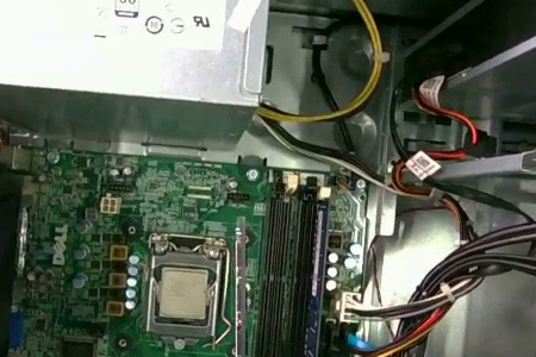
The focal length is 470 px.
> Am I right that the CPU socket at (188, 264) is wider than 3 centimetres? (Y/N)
Y.
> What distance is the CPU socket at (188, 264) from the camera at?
I'd say 308 millimetres.
